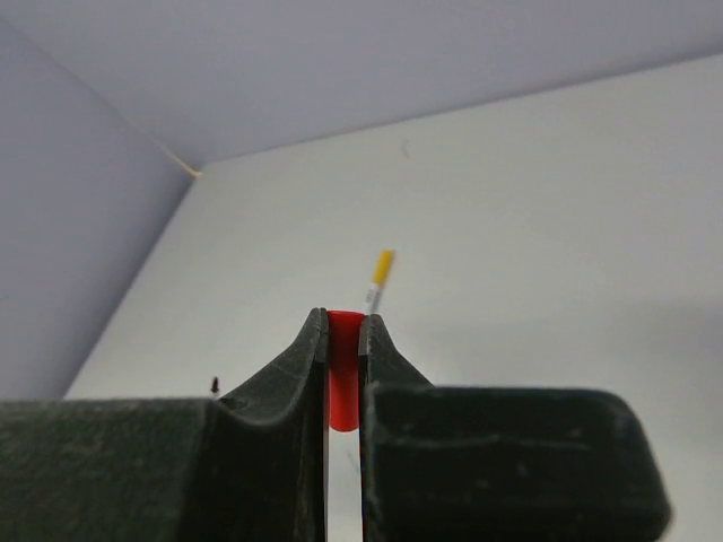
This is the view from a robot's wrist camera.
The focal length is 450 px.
Please determine whether point (x=71, y=183) is closer to the camera than point (x=444, y=102). Answer yes or no. no
Determine whether point (x=540, y=373) is located at a distance greater than 700 mm from the camera. Answer yes or no. no
What's the depth of point (x=15, y=277) in this frame? (Unit: mm) Digits only. 680
Ranking point (x=379, y=88) and point (x=689, y=155) by distance from the camera, which comes out farther? point (x=379, y=88)
